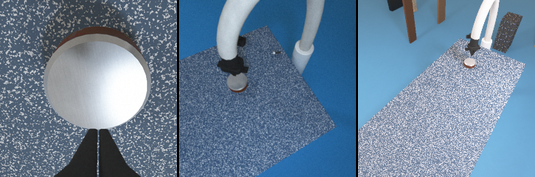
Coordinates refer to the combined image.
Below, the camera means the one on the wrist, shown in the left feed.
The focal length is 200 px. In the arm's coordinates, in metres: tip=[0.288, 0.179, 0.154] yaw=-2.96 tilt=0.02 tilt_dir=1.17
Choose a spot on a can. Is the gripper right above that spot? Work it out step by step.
Can: pixel (97, 78)
Going straight down, the gripper lands at: (99, 89)
Offset right in the image ≈ -0.001 m
Offset up in the image ≈ 0.009 m
Image right, in the arm's axes = (cos(yaw), sin(yaw)) = (cos(-2.96), sin(-2.96)) = (-0.984, -0.181)
Image up, in the arm's axes = (-sin(yaw), cos(yaw)) = (0.181, -0.984)
Move = offset right · image right + offset up · image up = -0.001 · (-0.984, -0.181) + 0.009 · (0.181, -0.984) = (0.003, -0.009) m
New position = tip + move = (0.288, 0.179) + (0.003, -0.009) = (0.291, 0.170) m
Length of the move = √(0.003² + (-0.009)²) = 0.009 m
Lined up (within 0.02 m)? 0.009 < 0.02, so yes
